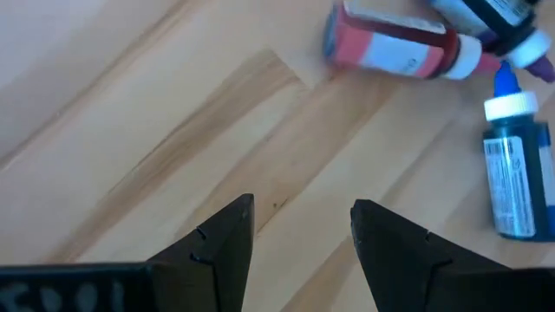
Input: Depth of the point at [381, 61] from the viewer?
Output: about 17.4cm
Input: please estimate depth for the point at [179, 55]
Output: about 17.9cm
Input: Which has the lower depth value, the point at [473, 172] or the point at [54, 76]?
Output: the point at [54, 76]
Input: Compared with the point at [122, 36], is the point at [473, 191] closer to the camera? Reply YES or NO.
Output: NO
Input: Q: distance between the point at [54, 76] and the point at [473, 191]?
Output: about 29.1cm
